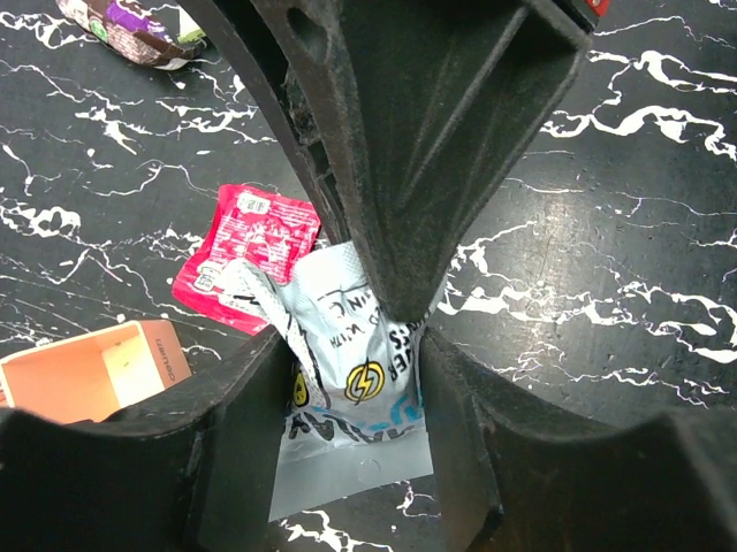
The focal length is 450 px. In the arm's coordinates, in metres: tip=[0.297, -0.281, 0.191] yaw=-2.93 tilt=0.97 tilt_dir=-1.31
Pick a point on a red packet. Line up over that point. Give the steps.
Red packet: at (265, 229)
Where the gripper would land: (354, 336)
Offset right in the picture ≈ -0.082 m
Offset up in the picture ≈ 0.072 m
Picture right, in the arm's axes = (cos(yaw), sin(yaw)) = (cos(-2.93), sin(-2.93)) = (-0.978, -0.210)
Picture up, in the arm's axes = (-sin(yaw), cos(yaw)) = (0.210, -0.978)
Move = offset right × picture right + offset up × picture up = -0.082 × (-0.978, -0.210) + 0.072 × (0.210, -0.978) = (0.095, -0.053) m
New position = tip + move = (0.297, -0.281) + (0.095, -0.053) = (0.392, -0.334) m
Distance to move = √(0.095² + (-0.053)²) = 0.109 m
Lined up before moving (within 0.02 m)? 0.109 ≥ 0.02, so no
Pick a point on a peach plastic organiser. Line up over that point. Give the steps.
Peach plastic organiser: at (85, 376)
Where the gripper would land: (354, 336)
Offset right in the picture ≈ -0.207 m
Offset up in the picture ≈ -0.034 m
Picture right, in the arm's axes = (cos(yaw), sin(yaw)) = (cos(-2.93), sin(-2.93)) = (-0.978, -0.210)
Picture up, in the arm's axes = (-sin(yaw), cos(yaw)) = (0.210, -0.978)
Move = offset right × picture right + offset up × picture up = -0.207 × (-0.978, -0.210) + (-0.034) × (0.210, -0.978) = (0.195, 0.077) m
New position = tip + move = (0.297, -0.281) + (0.195, 0.077) = (0.492, -0.204) m
Distance to move = √(0.195² + 0.077²) = 0.210 m
Lined up before moving (within 0.02 m)? 0.210 ≥ 0.02, so no
